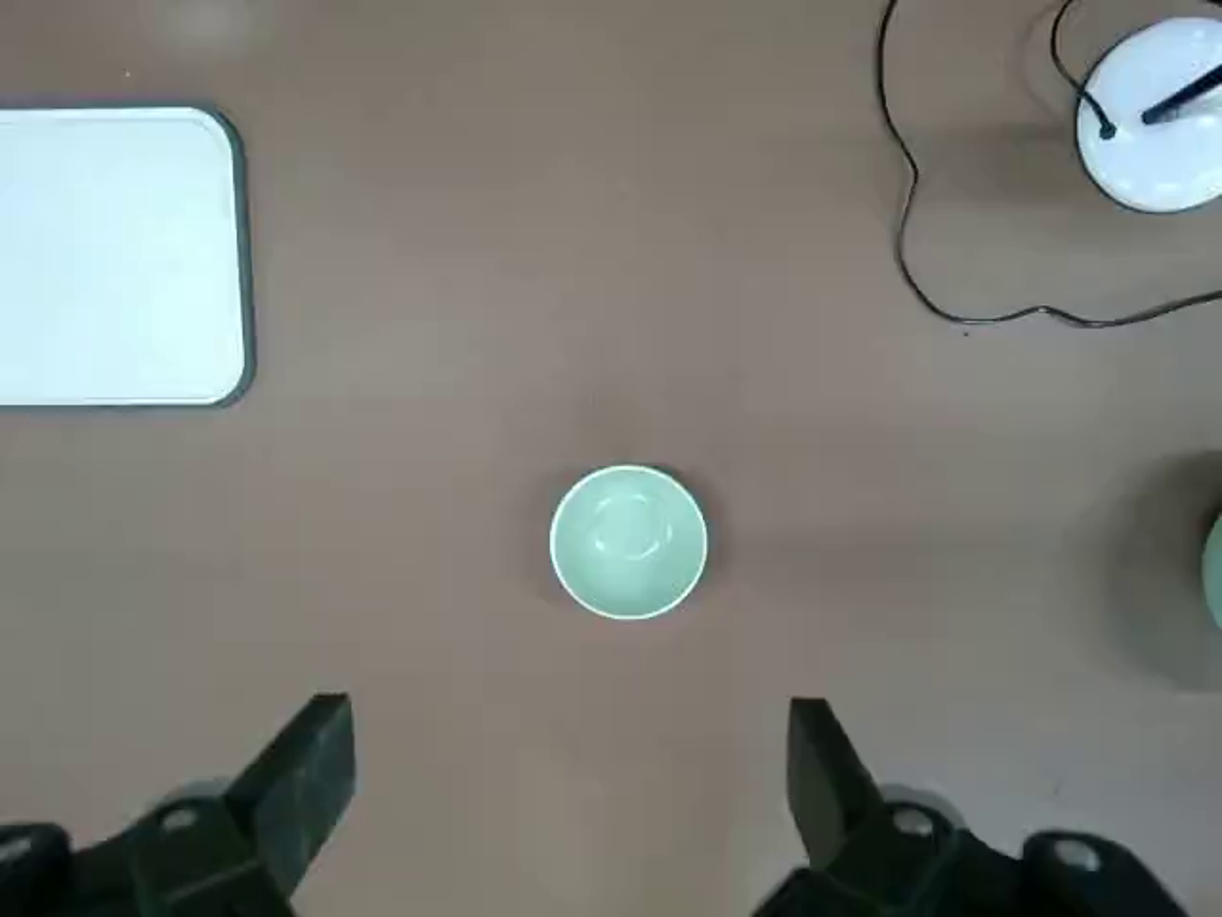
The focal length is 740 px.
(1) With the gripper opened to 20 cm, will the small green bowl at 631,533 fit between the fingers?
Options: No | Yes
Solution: Yes
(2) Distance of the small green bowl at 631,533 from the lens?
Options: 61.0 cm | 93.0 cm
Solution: 61.0 cm
